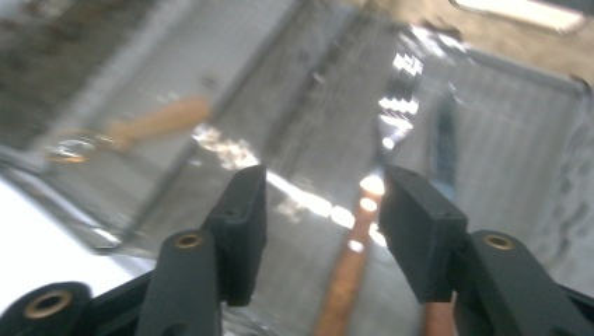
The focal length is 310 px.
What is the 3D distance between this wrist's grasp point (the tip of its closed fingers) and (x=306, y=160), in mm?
110

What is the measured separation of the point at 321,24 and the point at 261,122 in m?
0.110

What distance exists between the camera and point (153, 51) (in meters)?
0.276

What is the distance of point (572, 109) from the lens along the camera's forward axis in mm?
214

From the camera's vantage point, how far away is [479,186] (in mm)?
201

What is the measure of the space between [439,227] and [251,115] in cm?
19.2

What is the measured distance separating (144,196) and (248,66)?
134mm

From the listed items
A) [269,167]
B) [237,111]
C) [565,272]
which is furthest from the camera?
[237,111]

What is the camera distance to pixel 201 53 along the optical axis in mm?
270

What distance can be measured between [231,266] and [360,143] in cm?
16.7

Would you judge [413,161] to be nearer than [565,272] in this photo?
No

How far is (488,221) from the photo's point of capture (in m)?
0.193

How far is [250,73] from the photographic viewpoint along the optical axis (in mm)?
256

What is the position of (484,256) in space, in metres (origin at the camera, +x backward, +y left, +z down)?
(-0.061, -0.038, 0.018)

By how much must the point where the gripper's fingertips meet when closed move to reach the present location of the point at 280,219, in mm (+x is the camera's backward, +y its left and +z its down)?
(-95, 20, 28)

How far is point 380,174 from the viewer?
211 mm

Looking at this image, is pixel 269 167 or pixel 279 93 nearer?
pixel 269 167

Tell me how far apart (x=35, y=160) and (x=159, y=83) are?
117 millimetres

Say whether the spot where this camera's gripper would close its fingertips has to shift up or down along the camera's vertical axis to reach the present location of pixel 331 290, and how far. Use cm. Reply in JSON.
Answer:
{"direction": "down", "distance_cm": 6.8}

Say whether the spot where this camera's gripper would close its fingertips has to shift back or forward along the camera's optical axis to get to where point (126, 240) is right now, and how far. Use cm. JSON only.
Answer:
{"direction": "forward", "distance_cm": 2.4}

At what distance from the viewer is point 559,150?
204mm

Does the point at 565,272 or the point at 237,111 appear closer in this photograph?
the point at 565,272

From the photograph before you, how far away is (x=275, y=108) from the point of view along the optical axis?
240mm

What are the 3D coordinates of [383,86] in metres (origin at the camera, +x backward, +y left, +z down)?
(-0.237, -0.067, -0.064)

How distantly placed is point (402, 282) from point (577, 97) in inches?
7.27

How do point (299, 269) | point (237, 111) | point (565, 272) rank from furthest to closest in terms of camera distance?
point (237, 111), point (299, 269), point (565, 272)

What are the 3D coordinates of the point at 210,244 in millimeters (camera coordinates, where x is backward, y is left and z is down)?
(-67, 19, 17)
